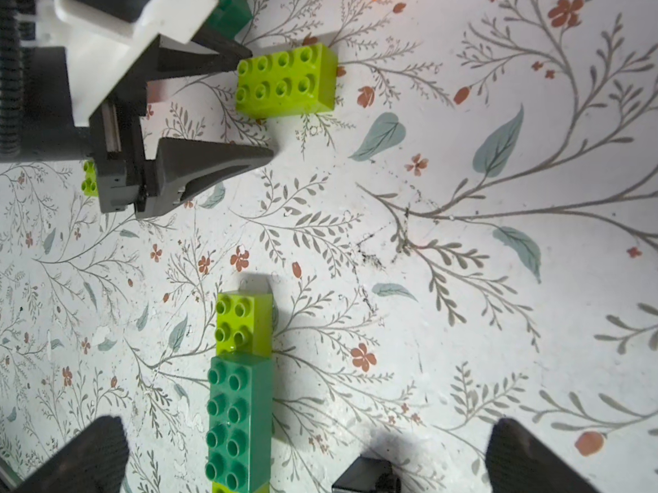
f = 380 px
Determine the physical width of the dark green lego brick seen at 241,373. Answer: Approx. 0.038 m
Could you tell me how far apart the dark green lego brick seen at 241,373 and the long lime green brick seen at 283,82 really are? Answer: Approx. 0.160 m
